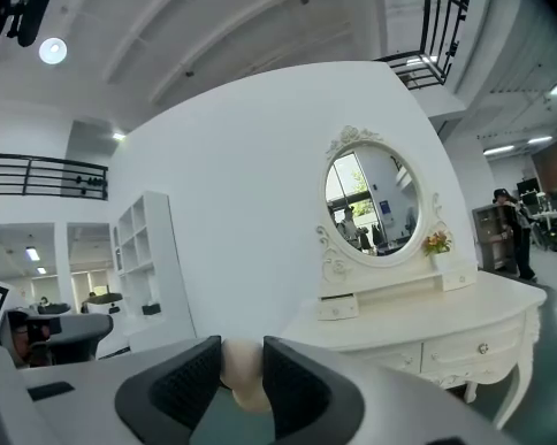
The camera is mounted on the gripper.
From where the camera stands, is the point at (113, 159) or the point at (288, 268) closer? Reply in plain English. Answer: The point at (288, 268).
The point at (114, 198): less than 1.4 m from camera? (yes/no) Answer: no
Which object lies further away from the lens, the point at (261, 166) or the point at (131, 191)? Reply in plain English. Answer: the point at (131, 191)
